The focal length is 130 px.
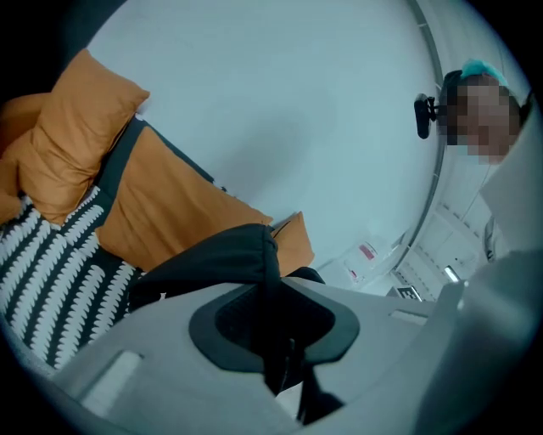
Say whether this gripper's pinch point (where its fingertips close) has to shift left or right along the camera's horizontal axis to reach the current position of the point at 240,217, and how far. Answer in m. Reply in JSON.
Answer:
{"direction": "left", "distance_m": 0.113}

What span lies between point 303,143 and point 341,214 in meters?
0.580

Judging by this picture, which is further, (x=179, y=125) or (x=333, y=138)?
(x=333, y=138)

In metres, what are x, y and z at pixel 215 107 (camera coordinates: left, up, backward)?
(0.195, 0.385, -0.351)

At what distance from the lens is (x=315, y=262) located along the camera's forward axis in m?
1.144

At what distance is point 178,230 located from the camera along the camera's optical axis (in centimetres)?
32.3

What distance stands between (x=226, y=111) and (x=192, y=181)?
0.936 ft

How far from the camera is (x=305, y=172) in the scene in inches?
23.41

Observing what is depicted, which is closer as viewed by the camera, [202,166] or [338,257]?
[202,166]

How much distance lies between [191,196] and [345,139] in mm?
713

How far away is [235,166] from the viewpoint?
19.60 inches

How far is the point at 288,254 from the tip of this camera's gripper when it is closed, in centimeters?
59.4

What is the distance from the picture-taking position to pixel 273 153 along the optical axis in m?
0.506

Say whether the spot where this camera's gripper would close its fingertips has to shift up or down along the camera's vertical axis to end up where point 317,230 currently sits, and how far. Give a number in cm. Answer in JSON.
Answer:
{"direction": "down", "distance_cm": 4.7}

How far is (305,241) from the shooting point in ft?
2.434

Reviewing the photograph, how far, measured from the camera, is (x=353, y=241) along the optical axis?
1.138 meters

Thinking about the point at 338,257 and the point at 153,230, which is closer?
the point at 153,230

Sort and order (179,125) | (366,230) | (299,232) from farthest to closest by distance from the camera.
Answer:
(366,230) → (299,232) → (179,125)

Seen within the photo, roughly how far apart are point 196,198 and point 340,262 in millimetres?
1389

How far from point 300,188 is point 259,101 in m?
0.427

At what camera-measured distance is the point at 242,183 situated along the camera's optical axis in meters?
0.547

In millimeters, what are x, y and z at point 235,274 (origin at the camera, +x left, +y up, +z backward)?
(29, -47, -96)

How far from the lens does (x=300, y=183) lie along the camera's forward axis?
620mm

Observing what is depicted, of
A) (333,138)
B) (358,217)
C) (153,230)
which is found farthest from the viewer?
(358,217)

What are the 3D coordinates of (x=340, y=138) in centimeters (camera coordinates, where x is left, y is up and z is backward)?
(-34.1, 38.0, -52.7)

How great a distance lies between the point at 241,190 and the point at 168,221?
332mm

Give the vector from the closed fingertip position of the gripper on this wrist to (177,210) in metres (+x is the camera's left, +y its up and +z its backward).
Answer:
(0.263, 0.070, -0.196)
